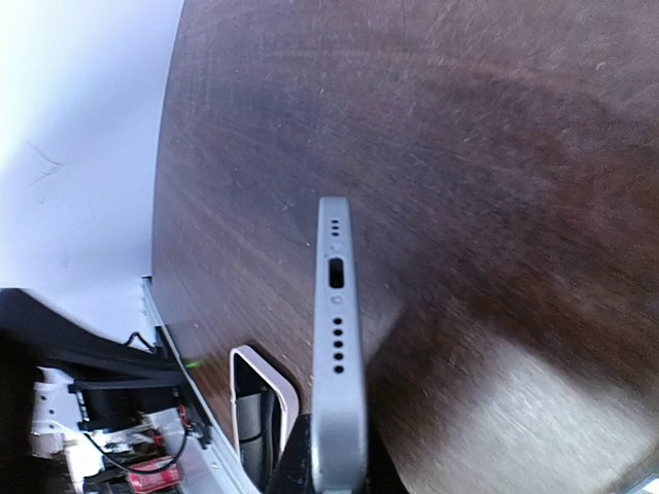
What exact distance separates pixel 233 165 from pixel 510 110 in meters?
0.199

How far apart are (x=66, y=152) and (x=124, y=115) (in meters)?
0.101

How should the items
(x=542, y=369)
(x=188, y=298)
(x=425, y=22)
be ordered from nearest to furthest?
(x=542, y=369) < (x=425, y=22) < (x=188, y=298)

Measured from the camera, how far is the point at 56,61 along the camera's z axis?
0.317m

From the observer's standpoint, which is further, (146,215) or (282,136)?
(146,215)

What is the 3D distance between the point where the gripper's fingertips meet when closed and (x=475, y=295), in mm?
66

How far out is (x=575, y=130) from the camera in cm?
8.6

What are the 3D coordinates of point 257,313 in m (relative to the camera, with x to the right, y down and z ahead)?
(-0.053, 0.048, 0.236)

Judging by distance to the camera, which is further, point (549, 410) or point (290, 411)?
point (290, 411)

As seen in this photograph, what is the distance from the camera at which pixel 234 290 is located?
0.859 ft

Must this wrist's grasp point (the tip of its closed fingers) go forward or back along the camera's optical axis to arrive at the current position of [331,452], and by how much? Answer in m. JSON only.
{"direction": "back", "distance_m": 0.034}

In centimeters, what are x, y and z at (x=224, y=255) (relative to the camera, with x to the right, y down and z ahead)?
(-8.7, 0.9, 27.0)

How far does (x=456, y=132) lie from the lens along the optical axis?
0.386 feet

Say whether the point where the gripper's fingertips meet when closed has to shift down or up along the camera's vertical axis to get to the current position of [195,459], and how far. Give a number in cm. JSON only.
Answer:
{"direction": "down", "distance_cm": 28.8}

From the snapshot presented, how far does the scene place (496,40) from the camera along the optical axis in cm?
10.0

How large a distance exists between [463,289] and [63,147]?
0.521m

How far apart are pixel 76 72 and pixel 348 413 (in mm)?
523

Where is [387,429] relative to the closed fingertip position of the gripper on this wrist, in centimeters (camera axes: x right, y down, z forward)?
(2.4, 3.6, 6.2)

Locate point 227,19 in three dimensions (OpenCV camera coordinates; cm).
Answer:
(-9.4, -19.6, 25.0)

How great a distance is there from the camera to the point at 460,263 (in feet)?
0.400

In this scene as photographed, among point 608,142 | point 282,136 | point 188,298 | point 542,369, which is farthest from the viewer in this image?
point 188,298

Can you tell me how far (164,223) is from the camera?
406 millimetres

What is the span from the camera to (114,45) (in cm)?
36.0

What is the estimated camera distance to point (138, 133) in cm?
43.1

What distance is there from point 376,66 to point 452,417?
15.4cm

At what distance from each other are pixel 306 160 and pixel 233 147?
91 mm

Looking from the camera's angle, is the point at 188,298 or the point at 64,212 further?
the point at 64,212
